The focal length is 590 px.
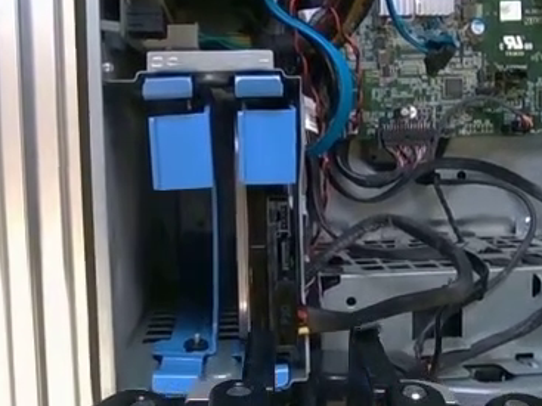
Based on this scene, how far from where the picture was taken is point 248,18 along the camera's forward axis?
1.056ft

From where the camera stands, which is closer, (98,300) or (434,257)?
(98,300)

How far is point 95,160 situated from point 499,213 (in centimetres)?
26.9

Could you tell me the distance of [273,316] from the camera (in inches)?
8.52

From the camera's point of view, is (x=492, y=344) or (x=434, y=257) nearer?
(x=492, y=344)

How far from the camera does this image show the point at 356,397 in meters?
0.146

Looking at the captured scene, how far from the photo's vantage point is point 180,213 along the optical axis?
13.64 inches

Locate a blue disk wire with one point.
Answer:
(313,33)

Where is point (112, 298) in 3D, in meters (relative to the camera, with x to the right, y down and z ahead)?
(-0.055, 0.033, 0.204)

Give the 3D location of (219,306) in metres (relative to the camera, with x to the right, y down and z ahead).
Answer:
(-0.022, 0.044, 0.251)

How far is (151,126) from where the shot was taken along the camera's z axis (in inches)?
7.93

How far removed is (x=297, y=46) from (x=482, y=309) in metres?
0.150

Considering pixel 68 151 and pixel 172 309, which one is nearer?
pixel 172 309

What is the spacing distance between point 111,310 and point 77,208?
162mm

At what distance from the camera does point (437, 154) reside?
1.181ft

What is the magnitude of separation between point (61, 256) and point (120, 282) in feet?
0.437

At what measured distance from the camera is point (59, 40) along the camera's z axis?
1.107 feet

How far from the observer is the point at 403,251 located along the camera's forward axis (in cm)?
30.5
